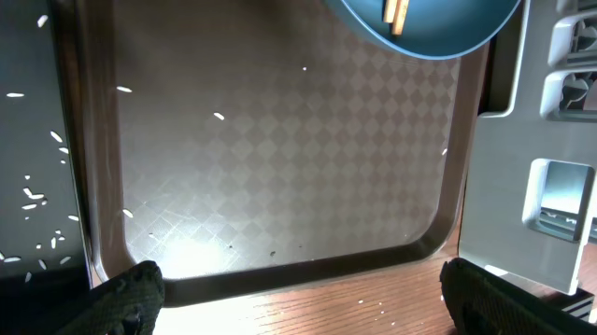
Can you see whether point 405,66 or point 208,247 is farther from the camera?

Point 405,66.

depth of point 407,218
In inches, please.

11.2 inches.

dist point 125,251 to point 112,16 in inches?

5.4 inches.

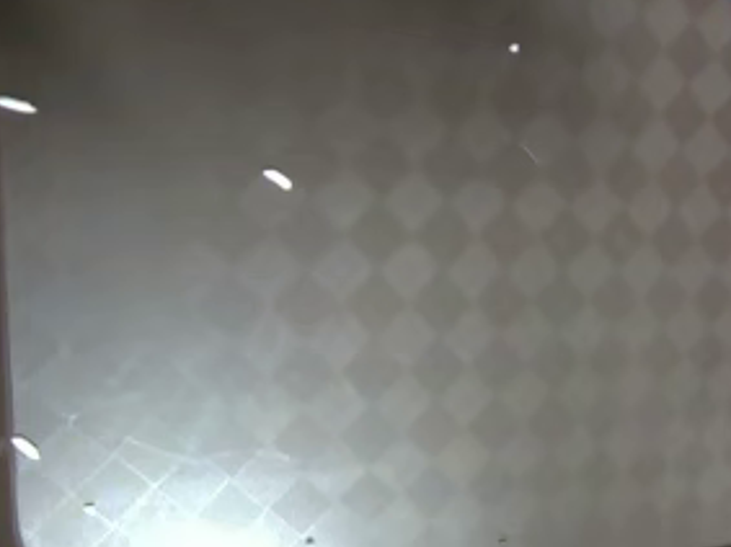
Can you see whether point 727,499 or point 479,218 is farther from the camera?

Point 727,499.

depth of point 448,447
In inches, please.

8.9 inches.

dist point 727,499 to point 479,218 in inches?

5.1 inches.

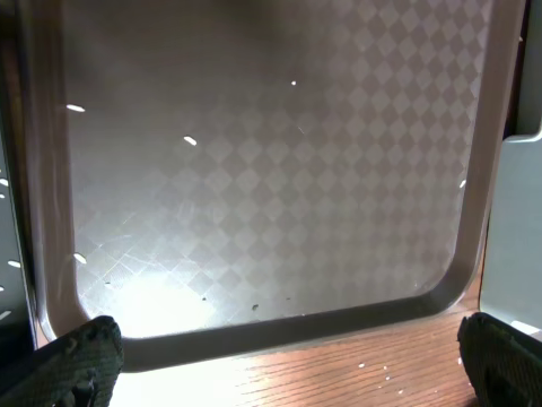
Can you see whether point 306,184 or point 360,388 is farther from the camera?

Point 360,388.

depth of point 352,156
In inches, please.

9.4 inches.

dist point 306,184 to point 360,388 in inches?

7.0 inches.

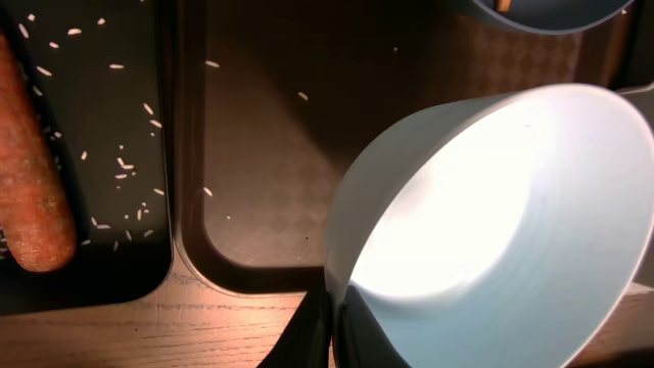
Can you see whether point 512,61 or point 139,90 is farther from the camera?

Point 512,61.

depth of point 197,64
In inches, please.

7.3 inches.

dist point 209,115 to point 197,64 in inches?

1.1 inches.

